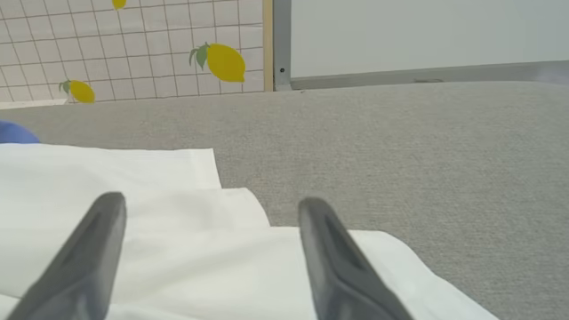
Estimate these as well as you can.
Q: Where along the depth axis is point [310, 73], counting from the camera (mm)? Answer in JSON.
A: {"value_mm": 1115}
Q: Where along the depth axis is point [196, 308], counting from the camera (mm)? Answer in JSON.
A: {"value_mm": 202}
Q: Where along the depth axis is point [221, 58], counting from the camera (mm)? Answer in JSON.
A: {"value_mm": 941}
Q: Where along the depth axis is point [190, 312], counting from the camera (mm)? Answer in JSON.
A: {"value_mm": 201}
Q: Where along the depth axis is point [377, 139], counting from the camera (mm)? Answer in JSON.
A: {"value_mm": 378}
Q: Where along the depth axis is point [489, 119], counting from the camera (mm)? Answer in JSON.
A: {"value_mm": 416}
